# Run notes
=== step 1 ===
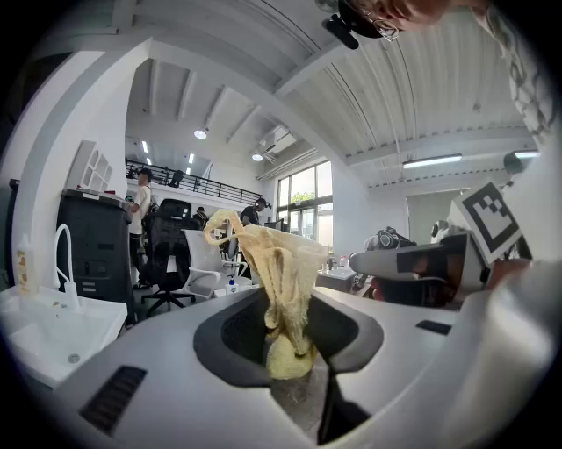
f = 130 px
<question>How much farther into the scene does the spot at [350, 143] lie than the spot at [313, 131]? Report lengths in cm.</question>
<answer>Approx. 45 cm.</answer>
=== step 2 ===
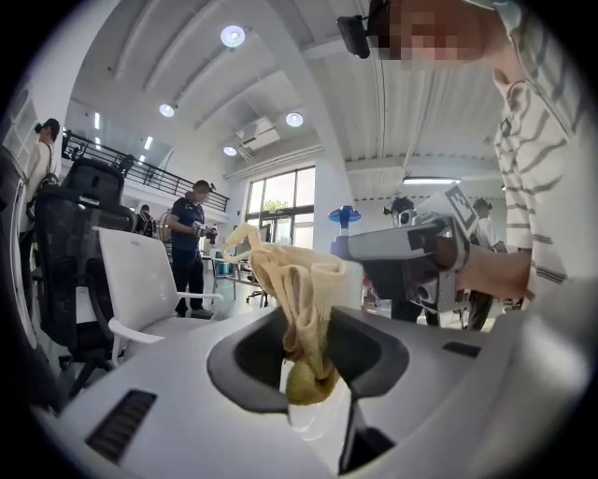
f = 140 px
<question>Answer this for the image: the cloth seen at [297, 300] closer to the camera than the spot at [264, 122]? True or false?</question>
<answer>True.</answer>
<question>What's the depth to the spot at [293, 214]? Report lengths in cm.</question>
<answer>Approx. 519 cm.</answer>
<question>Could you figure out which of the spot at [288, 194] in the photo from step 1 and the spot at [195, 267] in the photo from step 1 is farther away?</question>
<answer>The spot at [288, 194] in the photo from step 1.</answer>
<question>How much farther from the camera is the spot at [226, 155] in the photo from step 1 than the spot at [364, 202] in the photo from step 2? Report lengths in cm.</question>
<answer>218 cm.</answer>
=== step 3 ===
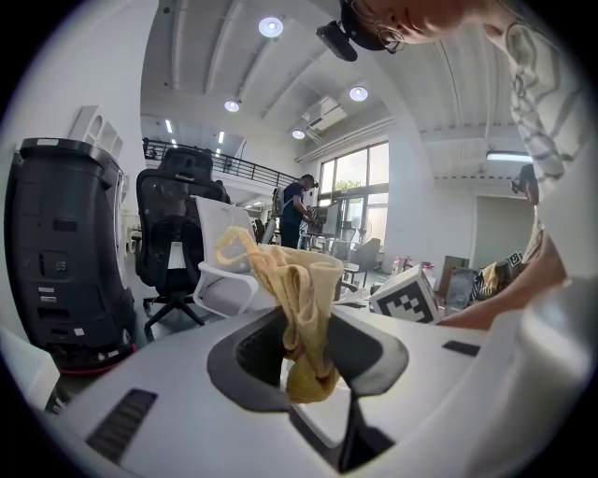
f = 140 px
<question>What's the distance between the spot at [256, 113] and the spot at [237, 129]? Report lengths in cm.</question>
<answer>Approx. 107 cm.</answer>
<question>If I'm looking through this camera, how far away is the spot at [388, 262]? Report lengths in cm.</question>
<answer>Approx. 370 cm.</answer>
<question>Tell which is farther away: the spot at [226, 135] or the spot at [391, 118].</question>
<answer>The spot at [226, 135].</answer>
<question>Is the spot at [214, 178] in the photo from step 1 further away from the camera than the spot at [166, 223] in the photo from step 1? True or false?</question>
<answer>True.</answer>
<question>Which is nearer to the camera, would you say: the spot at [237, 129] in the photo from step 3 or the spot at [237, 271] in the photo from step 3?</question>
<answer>The spot at [237, 271] in the photo from step 3.</answer>
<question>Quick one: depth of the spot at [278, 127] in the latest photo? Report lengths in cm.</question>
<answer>Approx. 545 cm.</answer>
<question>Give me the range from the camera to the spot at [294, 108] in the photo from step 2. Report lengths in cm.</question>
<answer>Approx. 355 cm.</answer>
